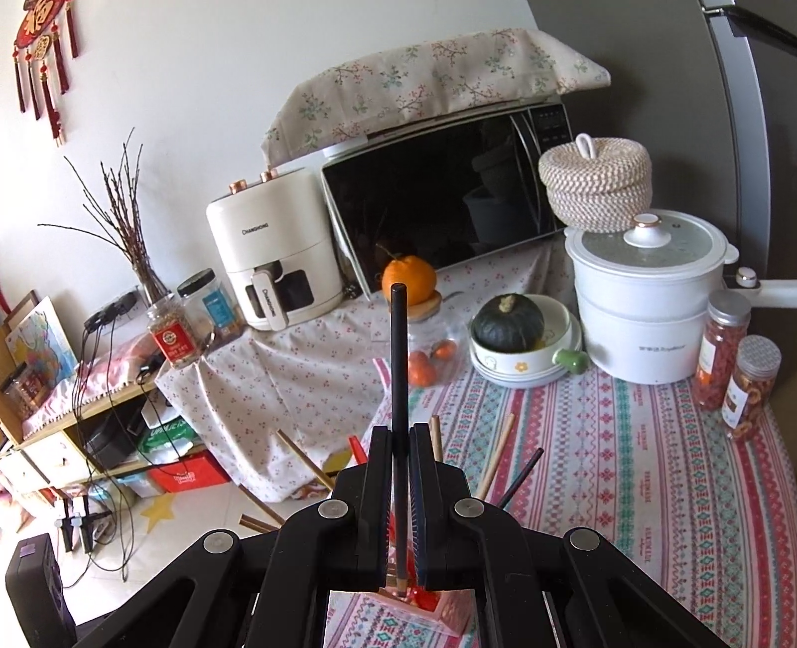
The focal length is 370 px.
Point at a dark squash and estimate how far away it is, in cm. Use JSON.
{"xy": [507, 325], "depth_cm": 49.7}
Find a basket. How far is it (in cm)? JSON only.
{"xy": [598, 185], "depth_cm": 38.6}
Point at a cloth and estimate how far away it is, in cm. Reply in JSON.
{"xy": [374, 93], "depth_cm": 48.2}
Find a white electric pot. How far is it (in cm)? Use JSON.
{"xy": [646, 282], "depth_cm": 34.3}
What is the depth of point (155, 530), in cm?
86.2
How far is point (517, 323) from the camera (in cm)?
49.5
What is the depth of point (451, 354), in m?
0.621
